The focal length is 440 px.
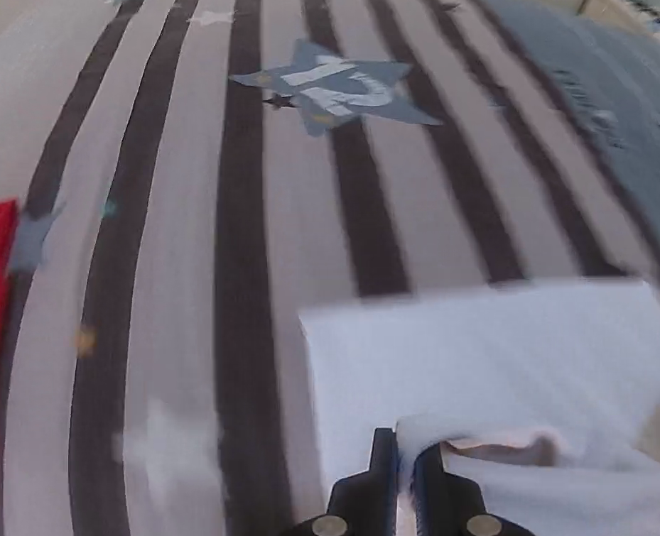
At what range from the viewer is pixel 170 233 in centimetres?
33.1

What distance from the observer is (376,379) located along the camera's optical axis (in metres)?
0.265

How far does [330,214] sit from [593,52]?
63.6 cm

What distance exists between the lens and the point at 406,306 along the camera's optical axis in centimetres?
29.6

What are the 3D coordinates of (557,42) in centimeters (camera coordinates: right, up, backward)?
(36.2, 40.3, -60.3)

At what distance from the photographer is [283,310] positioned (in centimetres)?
30.0

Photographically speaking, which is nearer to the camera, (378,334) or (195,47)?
(378,334)

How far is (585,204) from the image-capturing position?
0.377 m

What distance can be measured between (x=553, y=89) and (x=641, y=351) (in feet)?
1.246

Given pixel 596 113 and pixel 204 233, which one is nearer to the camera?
pixel 204 233

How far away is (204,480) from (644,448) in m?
0.305

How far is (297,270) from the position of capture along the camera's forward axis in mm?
319

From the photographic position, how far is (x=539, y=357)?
0.906 feet

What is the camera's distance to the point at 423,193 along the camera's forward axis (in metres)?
0.364

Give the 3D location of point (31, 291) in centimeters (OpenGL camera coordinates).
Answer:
(-23.9, -0.9, -28.8)

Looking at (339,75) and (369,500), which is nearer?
(369,500)

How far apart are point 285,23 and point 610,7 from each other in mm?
1341

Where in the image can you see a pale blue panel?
(487, 356)
